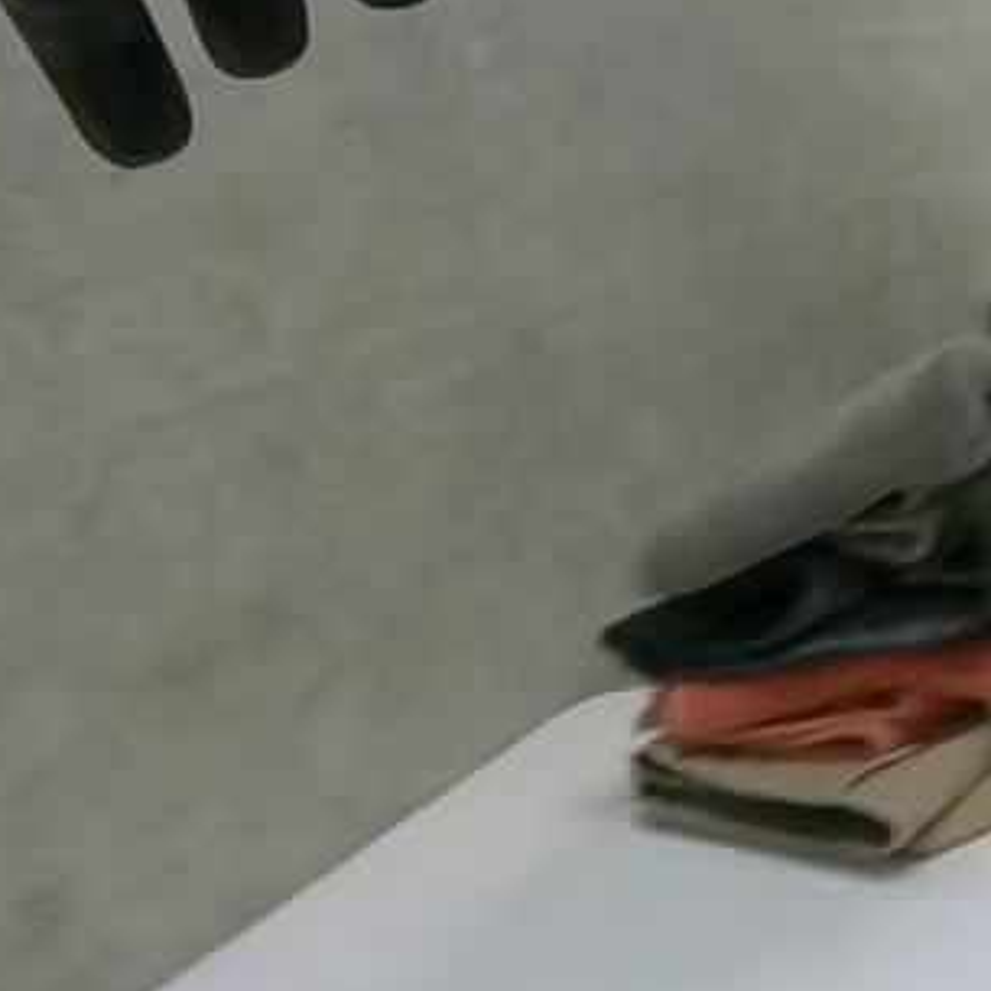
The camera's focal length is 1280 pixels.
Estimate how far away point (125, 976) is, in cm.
68.6
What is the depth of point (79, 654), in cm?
69.6
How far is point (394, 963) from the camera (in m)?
0.631
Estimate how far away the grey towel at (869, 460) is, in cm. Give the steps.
Physical size ≈ 7.5 cm
Edges: (846, 405), (913, 560)
Size in pixels = √((913 − 846)² + (560 − 405)²) = 169 px
Distance = focal length × physical size ÷ size in pixels = 1280 × 7.5 ÷ 169 = 56.8 cm
